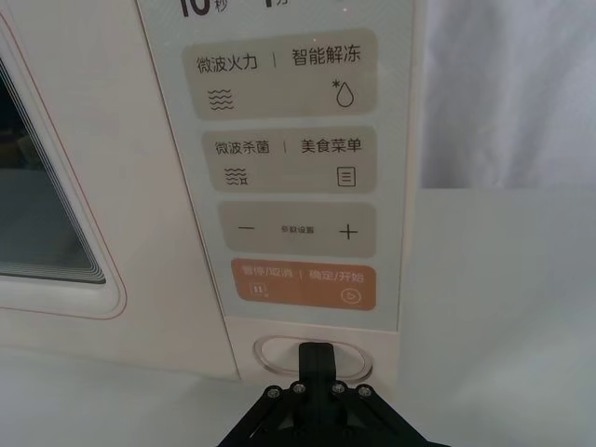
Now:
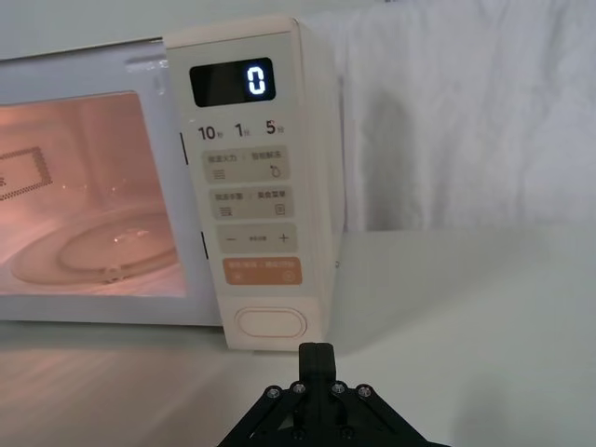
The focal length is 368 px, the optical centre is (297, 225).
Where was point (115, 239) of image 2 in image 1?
hidden
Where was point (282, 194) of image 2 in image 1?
[354, 145]
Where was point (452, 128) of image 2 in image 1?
[564, 45]
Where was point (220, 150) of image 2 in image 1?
[222, 43]
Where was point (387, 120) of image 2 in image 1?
[469, 33]
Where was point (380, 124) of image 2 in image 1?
[457, 39]
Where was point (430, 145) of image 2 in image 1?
[526, 71]
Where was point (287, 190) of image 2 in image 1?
[365, 137]
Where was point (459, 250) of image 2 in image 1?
[568, 225]
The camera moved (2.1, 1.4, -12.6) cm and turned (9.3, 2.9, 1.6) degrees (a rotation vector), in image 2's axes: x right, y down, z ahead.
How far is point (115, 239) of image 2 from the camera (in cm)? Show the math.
Match in image 1: hidden, so can't triangulate
Depth by eye ~ 46.1 cm
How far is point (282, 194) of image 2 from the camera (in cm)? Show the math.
Match in image 1: (354, 145)
Lens distortion: small
Without the rotation = (354, 145) rotated by (-9.3, -2.9, -1.6) degrees = (333, 205)
Parallax in x = 333 - 282 = 51 px
Pixels from centre = 333 - 297 = 36 px
Depth = (focal length * move right - pixels from centre * move ahead) / parallax = (368 * 2.1 - 36 * (-12.6)) / 51 = (772.8 - (-453.6)) / 51 = 1226.4 / 51 = 24.0 cm
